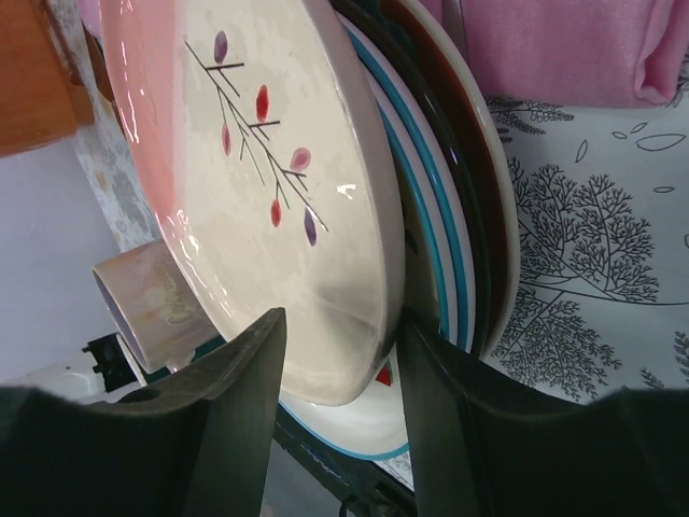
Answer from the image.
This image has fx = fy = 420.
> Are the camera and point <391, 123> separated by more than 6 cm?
Yes.
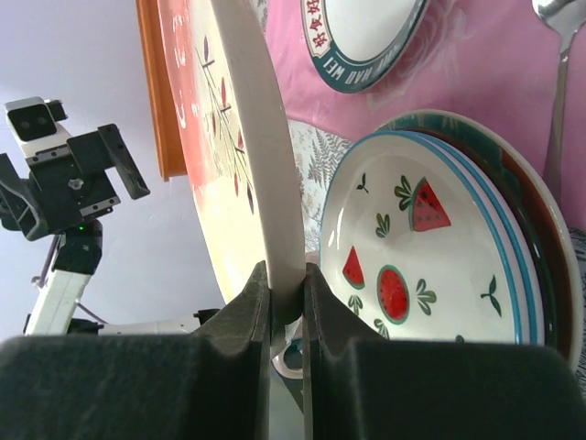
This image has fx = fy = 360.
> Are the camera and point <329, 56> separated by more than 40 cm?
No.
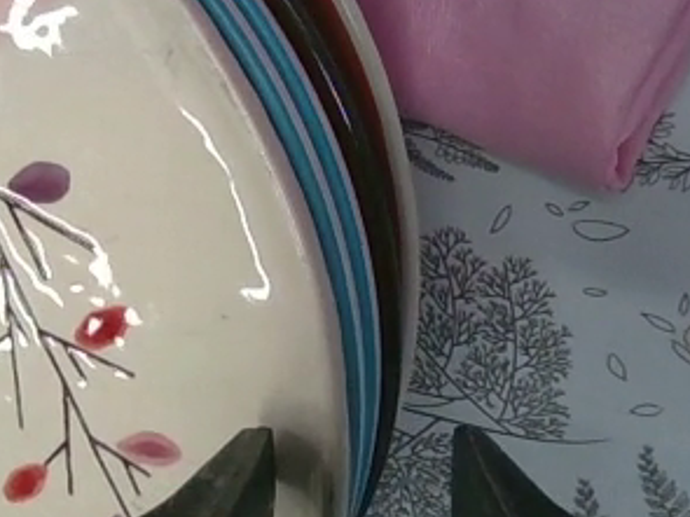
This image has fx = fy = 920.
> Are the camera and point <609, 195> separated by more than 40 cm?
No.
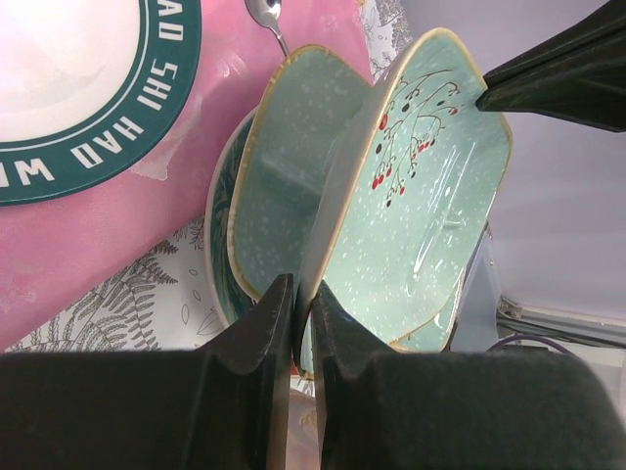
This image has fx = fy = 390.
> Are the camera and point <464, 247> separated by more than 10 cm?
Yes.
